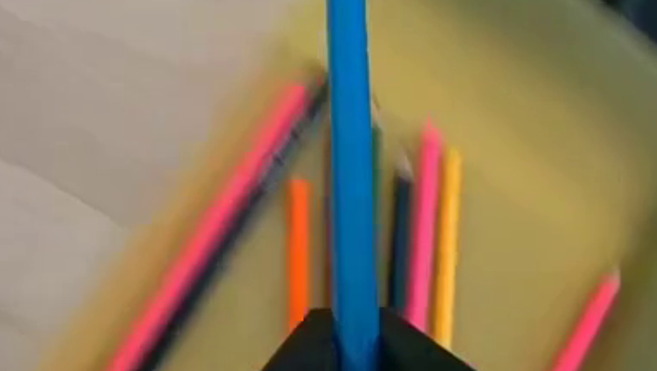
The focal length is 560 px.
The stick located at (345, 180) and the blue pencil located at (345, 126): distance (centimetres)? Tell me briefly.
Roughly 0.9 cm in a straight line.
What distance is the blue pencil located at (345, 126) from the camera at (centimetres)? Tell me briefly.
The blue pencil located at (345, 126) sits about 9.6 cm away.
Which lies at a shorter distance from the camera: the spot at pixel (252, 225) or the stick located at (345, 180)? Tell me briefly.
The stick located at (345, 180) is nearer the lens.
camera to the spot at pixel (68, 50) distance pls
Use centimetres. Tell me briefly.
Estimated at 21.2 cm.
If you stretched a string from the spot at pixel (425, 188) straight to the spot at pixel (387, 81), how long would it be (centimetres)? Tell me briefly.
Around 4.8 cm.
In this picture, how far from the camera is the spot at pixel (387, 81) (centimetres)? Tell me briefly.
Depth: 24.4 cm.
Which of the spot at pixel (316, 38) and the spot at pixel (45, 132) is the camera farther from? Tell me briefly.
The spot at pixel (316, 38) sits farther back.
